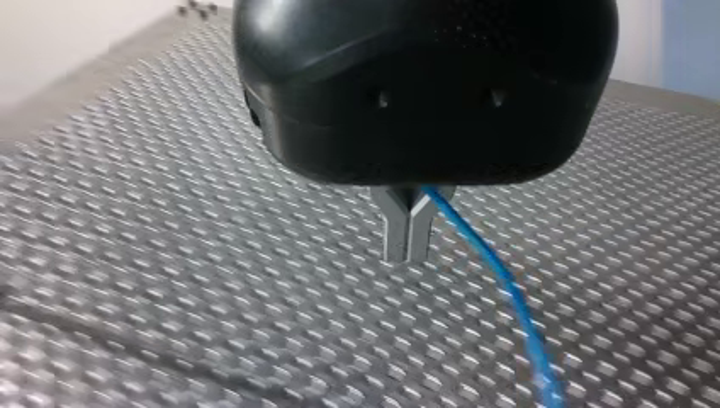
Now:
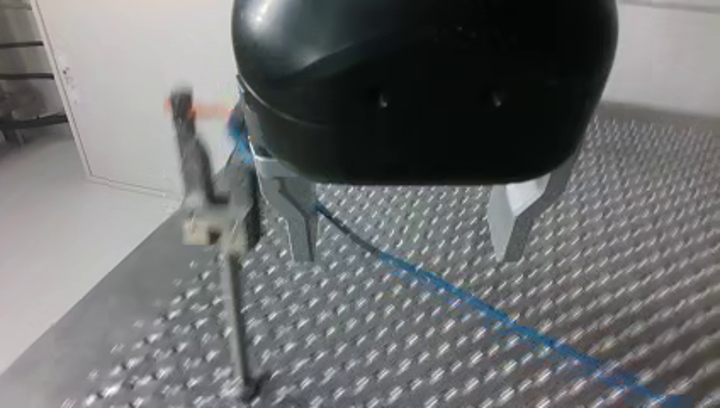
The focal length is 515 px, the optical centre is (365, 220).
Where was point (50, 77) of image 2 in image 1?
out of view
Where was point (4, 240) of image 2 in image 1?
out of view
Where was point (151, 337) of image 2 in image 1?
out of view
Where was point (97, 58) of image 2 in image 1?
out of view
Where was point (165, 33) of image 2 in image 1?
out of view
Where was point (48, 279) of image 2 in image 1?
out of view
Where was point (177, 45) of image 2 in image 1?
out of view
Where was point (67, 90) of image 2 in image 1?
out of view
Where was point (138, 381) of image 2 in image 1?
out of view
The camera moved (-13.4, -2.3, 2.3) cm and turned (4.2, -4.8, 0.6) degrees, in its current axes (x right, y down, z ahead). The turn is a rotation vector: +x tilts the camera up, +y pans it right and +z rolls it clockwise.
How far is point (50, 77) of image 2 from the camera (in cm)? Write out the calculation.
In image 1: out of view, so can't triangulate
Estimated depth ≈ 178.9 cm
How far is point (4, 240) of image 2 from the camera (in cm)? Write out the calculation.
In image 1: out of view, so can't triangulate
Estimated depth ≈ 145.4 cm
